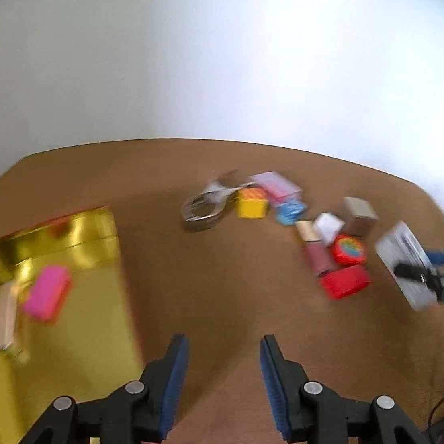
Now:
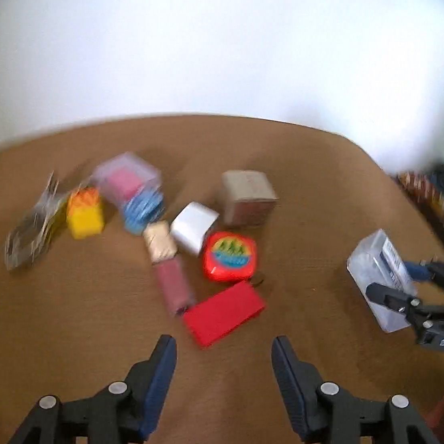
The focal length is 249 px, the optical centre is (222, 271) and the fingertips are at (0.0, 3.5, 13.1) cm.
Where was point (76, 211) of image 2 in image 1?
[245, 202]
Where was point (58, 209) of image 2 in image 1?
[228, 196]
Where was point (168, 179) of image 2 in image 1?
[304, 194]
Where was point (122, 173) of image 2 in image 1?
[276, 184]
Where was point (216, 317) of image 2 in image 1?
[343, 282]
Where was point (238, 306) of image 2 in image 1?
[356, 278]
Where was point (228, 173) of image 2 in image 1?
[347, 198]
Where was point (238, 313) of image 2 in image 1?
[356, 282]
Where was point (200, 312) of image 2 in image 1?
[335, 275]
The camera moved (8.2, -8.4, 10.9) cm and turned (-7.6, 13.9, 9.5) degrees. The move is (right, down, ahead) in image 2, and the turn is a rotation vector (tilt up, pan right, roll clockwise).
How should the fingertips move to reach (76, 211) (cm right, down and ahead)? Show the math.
In image 1: (245, 202)
Lens distortion: too large to triangulate
Estimated depth: about 20.7 cm
Right of the camera: about -14.1 cm
Down from the camera: about -5.8 cm
From the fingertips = (right, down, depth) - fingertips = (-14.1, -5.8, 20.7) - (0.0, 3.5, 13.1) = (-14.1, -9.3, 7.6) cm
Is that point where the fingertips would close? no
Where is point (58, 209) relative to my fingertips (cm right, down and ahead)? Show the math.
In image 1: (228, 196)
Lens distortion: too large to triangulate
Estimated depth: about 22.3 cm
Right of the camera: about -17.9 cm
Down from the camera: about -6.8 cm
From the fingertips = (right, down, depth) - fingertips = (-17.9, -6.8, 22.3) - (0.0, 3.5, 13.1) = (-17.9, -10.3, 9.2) cm
Is that point where the fingertips would close? no
